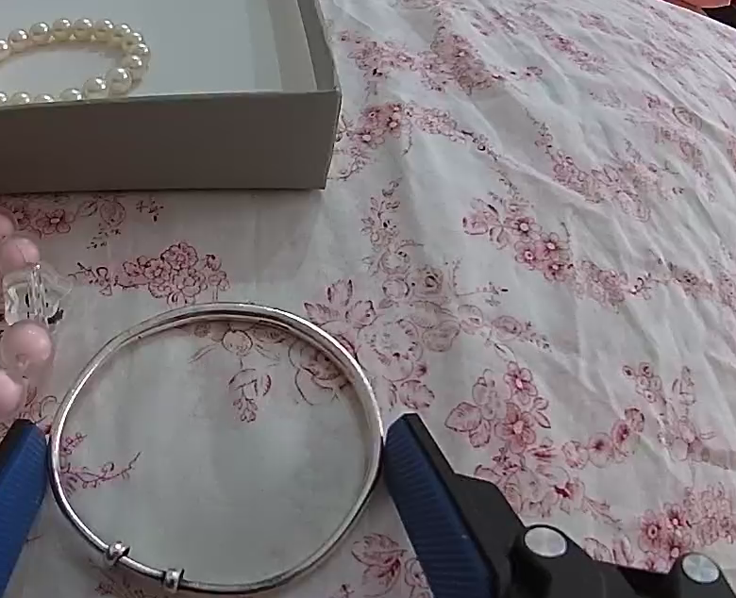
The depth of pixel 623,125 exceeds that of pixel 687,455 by 3.5 inches.
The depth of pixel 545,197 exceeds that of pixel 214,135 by 1.8 inches.
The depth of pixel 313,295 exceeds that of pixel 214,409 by 0.9 inches.
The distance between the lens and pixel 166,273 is 5.6 inches.
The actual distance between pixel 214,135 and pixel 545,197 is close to 4.3 inches.
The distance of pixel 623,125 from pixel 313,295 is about 6.7 inches.
